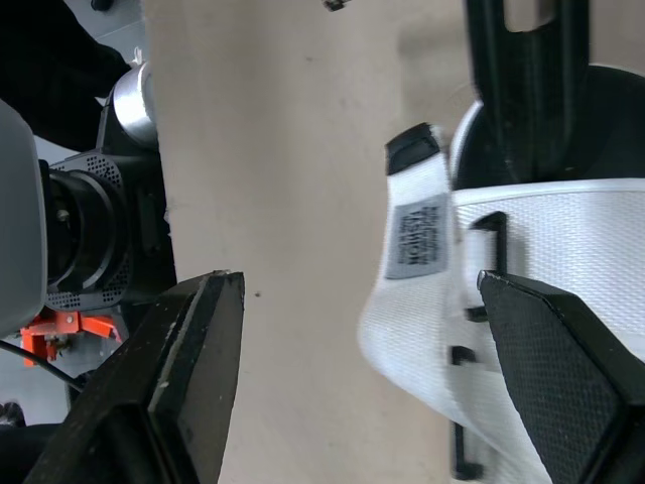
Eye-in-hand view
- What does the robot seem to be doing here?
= It seems to be reaching its gripper towards a white fabric item on the table, perhaps to grasp it.
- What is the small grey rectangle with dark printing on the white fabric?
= It is a label with printed text attached to the white fabric.
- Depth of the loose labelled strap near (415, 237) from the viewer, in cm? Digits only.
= 14.2
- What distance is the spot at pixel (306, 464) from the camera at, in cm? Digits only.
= 18.0
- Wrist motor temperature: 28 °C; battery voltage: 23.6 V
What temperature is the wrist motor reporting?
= 28 °C
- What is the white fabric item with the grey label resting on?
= A light tan tabletop
